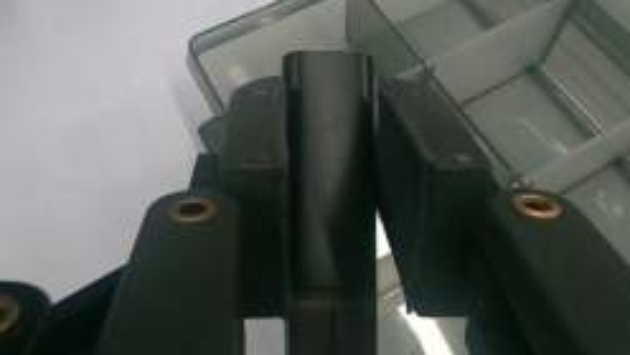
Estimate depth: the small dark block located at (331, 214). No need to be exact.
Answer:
9 centimetres
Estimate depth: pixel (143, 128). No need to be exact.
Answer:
22 centimetres
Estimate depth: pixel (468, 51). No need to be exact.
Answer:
18 centimetres
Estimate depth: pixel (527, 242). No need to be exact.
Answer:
7 centimetres
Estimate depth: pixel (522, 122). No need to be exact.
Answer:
21 centimetres
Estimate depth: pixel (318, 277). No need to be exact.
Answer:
9 centimetres
